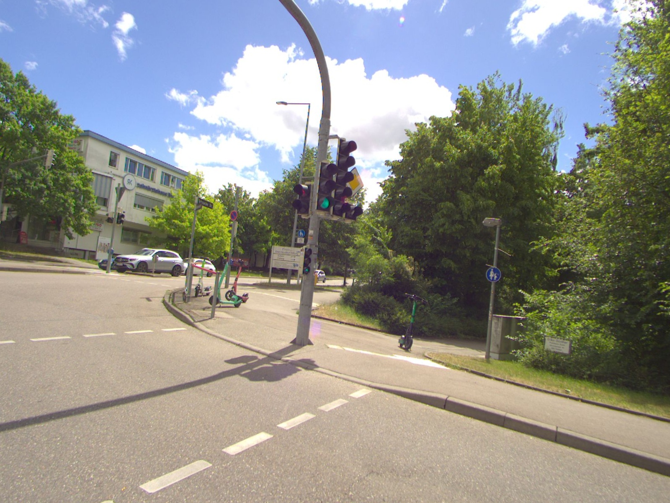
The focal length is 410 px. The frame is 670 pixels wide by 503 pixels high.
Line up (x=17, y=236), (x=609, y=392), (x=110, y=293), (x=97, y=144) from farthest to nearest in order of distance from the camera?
(x=17, y=236), (x=97, y=144), (x=110, y=293), (x=609, y=392)

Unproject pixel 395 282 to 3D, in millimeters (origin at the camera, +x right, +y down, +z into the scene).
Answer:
(2720, 1349, 18757)

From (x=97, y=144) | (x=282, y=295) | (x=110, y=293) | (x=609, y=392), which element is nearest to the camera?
(x=609, y=392)

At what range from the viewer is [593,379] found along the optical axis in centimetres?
944

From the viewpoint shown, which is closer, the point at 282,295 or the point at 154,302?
the point at 154,302

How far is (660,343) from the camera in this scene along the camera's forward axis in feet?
29.8

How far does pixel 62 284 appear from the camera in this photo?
40.1ft

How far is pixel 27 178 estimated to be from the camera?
2491cm

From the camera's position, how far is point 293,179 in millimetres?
25039

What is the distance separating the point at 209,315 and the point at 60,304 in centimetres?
325

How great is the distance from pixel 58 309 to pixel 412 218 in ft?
65.2

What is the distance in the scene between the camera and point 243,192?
189 ft

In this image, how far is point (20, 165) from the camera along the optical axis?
25.4 meters

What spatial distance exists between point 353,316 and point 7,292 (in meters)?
10.6

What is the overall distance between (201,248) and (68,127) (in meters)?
16.3

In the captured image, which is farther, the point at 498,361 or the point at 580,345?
the point at 498,361

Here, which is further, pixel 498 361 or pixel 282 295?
pixel 282 295

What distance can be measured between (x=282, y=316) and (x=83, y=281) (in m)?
7.93

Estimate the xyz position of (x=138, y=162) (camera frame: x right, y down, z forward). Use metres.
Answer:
(-19.44, -8.43, 40.51)

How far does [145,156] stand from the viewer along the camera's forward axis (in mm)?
40811

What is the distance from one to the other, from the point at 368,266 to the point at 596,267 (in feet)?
33.2

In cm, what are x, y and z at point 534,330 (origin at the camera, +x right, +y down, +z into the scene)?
(580, 221, 1211)

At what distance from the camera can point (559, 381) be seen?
826cm
